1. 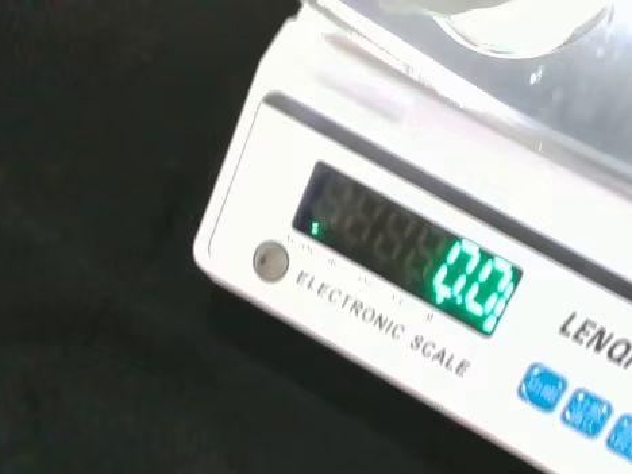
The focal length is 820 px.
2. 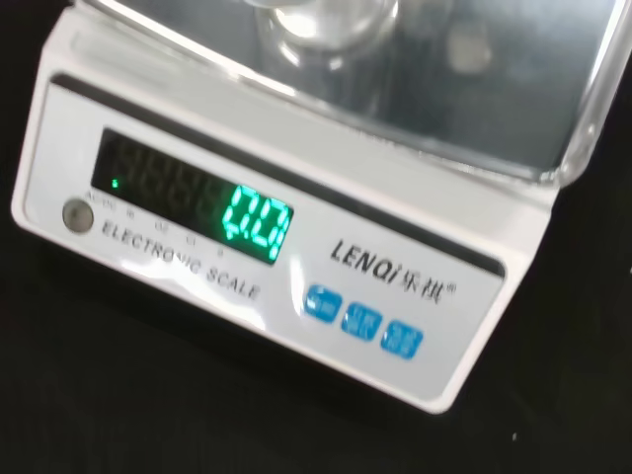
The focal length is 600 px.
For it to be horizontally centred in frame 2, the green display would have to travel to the right.
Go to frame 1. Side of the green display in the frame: right.
